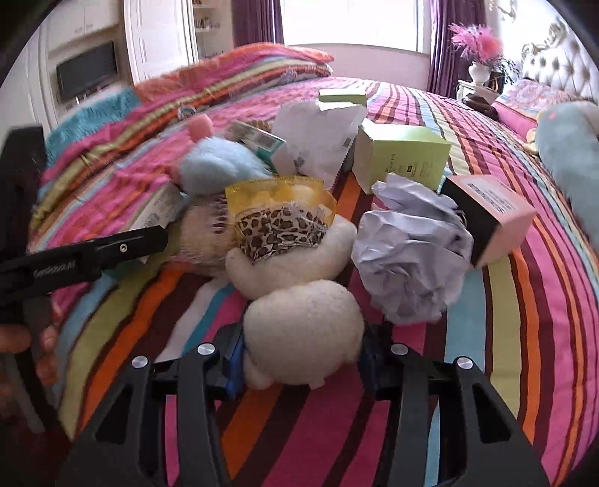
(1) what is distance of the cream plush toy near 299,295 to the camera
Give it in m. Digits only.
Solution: 0.090
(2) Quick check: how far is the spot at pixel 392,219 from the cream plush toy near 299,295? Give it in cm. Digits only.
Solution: 5.2
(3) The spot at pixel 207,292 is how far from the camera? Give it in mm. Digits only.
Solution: 134
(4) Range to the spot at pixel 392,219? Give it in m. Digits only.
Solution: 0.095
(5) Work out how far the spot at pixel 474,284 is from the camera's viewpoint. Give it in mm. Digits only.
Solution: 123
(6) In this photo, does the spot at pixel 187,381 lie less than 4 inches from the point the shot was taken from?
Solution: yes
